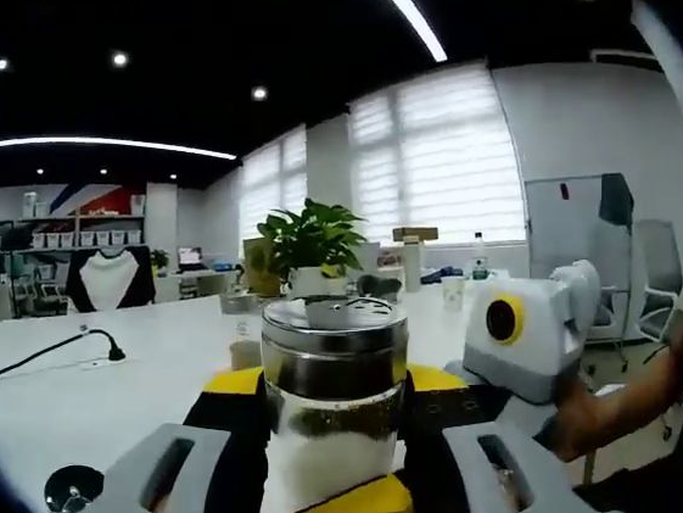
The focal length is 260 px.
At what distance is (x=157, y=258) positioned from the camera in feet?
8.104

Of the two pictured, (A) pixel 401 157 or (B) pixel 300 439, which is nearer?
(B) pixel 300 439

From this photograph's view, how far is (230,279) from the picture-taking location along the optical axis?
2793 millimetres

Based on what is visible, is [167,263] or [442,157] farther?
[167,263]

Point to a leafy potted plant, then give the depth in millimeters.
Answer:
(311,249), 845 millimeters

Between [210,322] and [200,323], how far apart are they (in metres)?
0.029

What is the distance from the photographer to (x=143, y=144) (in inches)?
95.69

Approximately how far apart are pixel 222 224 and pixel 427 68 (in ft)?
13.634

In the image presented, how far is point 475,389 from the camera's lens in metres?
0.122

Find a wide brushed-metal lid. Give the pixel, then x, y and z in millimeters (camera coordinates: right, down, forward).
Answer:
(334,325), at (-2, 22, 79)

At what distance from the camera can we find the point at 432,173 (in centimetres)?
216.0

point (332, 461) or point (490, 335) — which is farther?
point (490, 335)

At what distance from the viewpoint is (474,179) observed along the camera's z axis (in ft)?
6.353

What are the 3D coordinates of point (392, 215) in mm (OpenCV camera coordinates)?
(497, -401, 2431)

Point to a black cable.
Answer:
[46, 350]

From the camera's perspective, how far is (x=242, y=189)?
3.989m

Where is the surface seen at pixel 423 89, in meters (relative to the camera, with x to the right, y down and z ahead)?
(0.836, -1.689, 2.103)

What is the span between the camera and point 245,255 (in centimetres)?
105.0

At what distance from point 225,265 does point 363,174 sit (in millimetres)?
2089

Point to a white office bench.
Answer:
(85,392)

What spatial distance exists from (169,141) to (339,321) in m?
4.622
